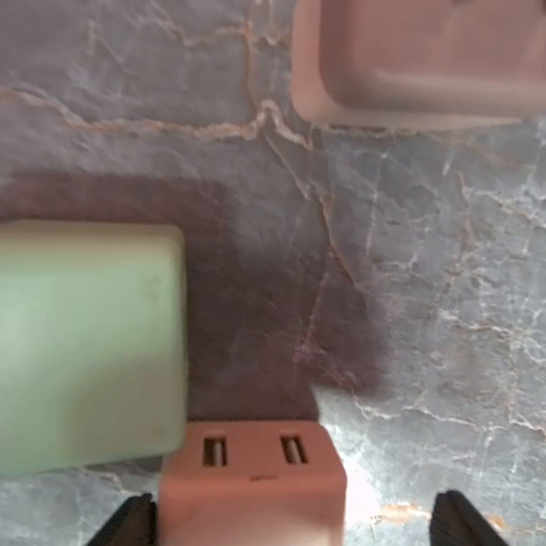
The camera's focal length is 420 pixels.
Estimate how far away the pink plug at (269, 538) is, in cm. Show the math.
Actual span ~ 3.8 cm
Edge pixels: (157, 534), (342, 541)
Apparent span = sqrt((342 - 157)**2 + (541 - 534)**2) = 185 px
Distance = focal length * actual span / apparent span = 420 * 3.8 / 185 = 8.6 cm
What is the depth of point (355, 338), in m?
0.110
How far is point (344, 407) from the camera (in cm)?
11.4
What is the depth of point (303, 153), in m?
0.098
